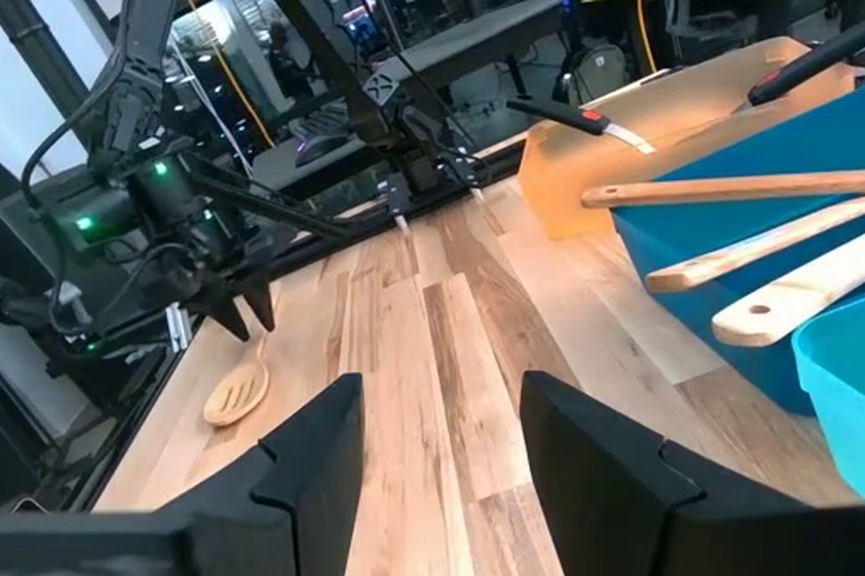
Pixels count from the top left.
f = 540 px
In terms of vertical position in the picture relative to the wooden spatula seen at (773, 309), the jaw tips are further down.
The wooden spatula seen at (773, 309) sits 16.9 cm from the gripper's fingertips.
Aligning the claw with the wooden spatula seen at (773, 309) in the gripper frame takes 13.5 cm right and 2.3 cm down.
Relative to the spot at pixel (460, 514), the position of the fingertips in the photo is higher.
